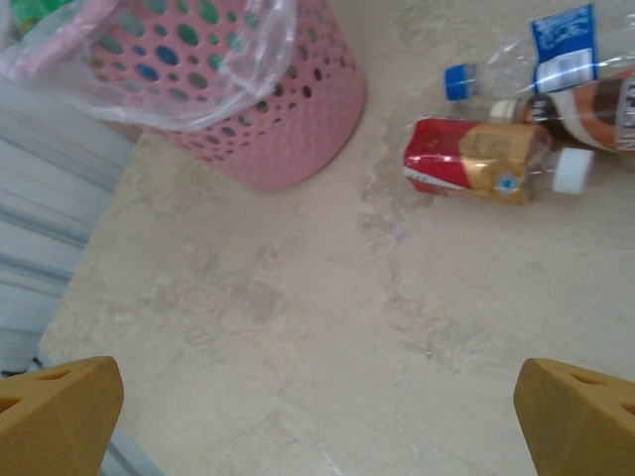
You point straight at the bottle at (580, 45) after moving 19 centimetres right and 7 centimetres up.
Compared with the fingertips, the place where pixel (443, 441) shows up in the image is lower.
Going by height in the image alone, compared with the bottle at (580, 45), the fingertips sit lower.
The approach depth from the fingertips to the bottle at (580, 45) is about 25 centimetres.
